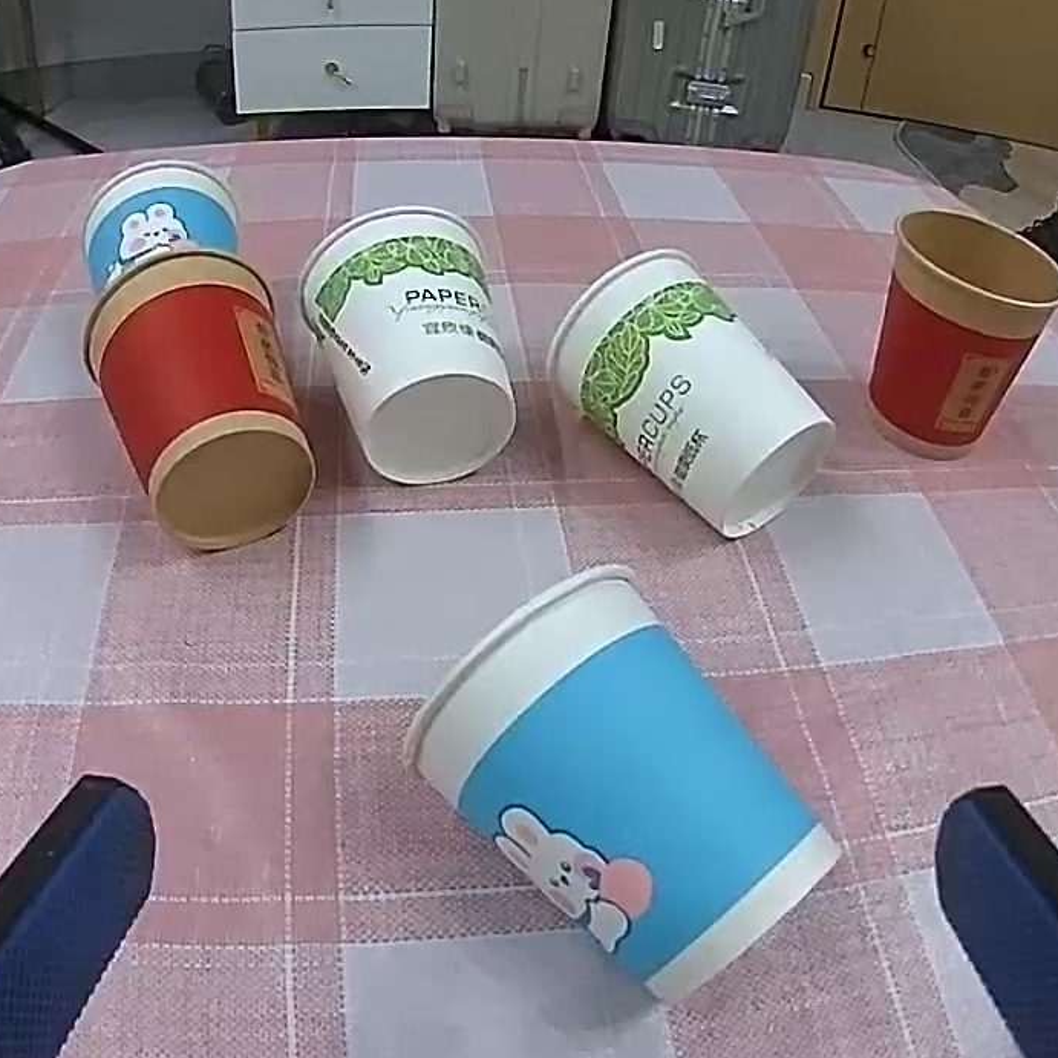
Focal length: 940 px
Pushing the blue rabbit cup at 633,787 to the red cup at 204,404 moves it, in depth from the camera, farther
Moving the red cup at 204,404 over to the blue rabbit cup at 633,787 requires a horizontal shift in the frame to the right.
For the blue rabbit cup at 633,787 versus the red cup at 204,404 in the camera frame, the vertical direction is down.
